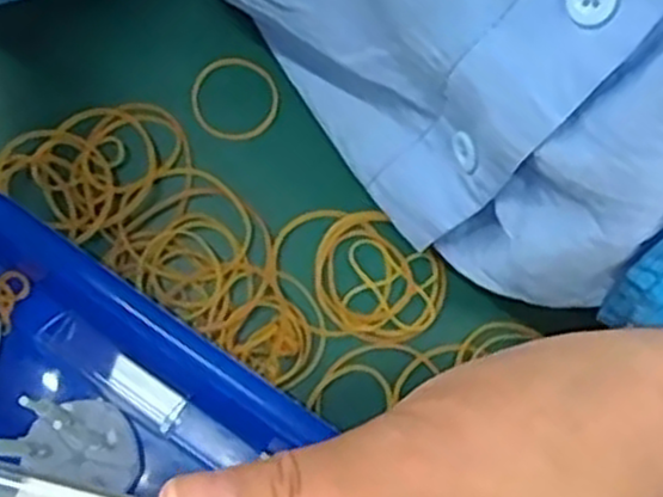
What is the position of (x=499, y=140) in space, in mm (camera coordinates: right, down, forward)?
(45, -29, 239)

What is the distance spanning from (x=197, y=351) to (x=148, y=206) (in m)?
0.06

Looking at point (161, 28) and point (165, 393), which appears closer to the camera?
point (165, 393)

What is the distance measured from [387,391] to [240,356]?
0.05 metres

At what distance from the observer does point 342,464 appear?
19.3cm

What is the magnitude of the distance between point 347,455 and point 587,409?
0.181 feet

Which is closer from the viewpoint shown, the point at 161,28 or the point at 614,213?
the point at 614,213

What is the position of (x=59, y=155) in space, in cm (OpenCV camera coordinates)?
(-10.2, -3.5, 33.6)

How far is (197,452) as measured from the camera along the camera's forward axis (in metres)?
0.31

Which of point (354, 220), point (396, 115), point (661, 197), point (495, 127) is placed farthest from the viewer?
point (354, 220)

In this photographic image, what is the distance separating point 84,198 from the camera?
0.33 metres

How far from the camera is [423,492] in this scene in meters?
0.19

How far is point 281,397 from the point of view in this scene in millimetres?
318

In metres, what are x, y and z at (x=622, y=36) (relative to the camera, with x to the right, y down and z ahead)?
(0.066, -0.048, 0.205)

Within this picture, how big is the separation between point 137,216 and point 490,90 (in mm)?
151

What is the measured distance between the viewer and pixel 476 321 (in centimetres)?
32.6

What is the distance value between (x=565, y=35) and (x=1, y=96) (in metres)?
0.22

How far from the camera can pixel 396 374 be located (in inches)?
12.76

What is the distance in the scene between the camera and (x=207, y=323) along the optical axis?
1.050 feet

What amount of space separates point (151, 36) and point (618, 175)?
0.690ft

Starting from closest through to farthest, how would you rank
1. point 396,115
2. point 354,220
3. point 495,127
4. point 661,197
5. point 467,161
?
point 661,197 → point 495,127 → point 467,161 → point 396,115 → point 354,220

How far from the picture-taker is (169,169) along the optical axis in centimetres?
33.6

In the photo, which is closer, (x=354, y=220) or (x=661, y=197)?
(x=661, y=197)
